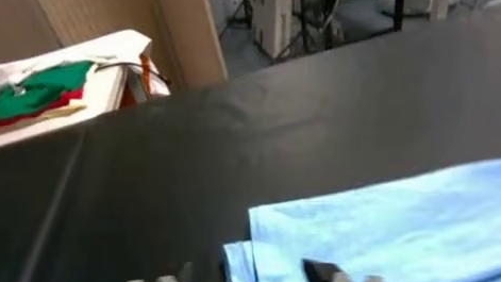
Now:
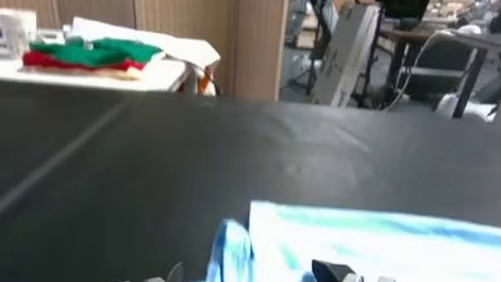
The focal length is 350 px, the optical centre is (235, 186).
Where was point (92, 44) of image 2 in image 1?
[22, 87]
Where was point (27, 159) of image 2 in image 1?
[18, 241]
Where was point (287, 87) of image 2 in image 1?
[228, 28]
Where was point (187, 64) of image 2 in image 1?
[122, 65]
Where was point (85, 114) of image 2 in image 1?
[49, 169]
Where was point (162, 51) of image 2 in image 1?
[92, 63]
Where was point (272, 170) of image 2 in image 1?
[240, 165]
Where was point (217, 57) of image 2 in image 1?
[148, 41]
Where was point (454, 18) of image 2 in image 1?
out of view
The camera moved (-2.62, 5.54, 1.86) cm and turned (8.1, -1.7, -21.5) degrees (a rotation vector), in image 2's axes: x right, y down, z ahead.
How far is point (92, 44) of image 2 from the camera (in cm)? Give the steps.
In image 1: (22, 87)
Lens distortion: small
With the camera's turn undone = (22, 87) rotated by (-8.1, 1.7, 21.5) degrees = (83, 74)
Shift in y = 74 - 44 = 30 px
Pixels from centre = 74 - 186 = -112 px
Depth = (focal length * move down - pixels from centre * move ahead) / shift = (350 * 5.54 - (-112) * 1.86) / 30 = (1939 - (-208.32)) / 30 = 2147.32 / 30 = 71.6 cm
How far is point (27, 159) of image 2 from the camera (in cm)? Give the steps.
In image 1: (18, 241)
Lens distortion: small
With the camera's turn undone = (18, 241) rotated by (-8.1, 1.7, 21.5) degrees = (15, 208)
Shift in y = 208 - 159 = 49 px
Pixels from centre = 208 - 186 = 22 px
Depth = (focal length * move down - pixels from centre * move ahead) / shift = (350 * 5.54 - 22 * 1.86) / 49 = (1939 - 40.92) / 49 = 1898.08 / 49 = 38.7 cm
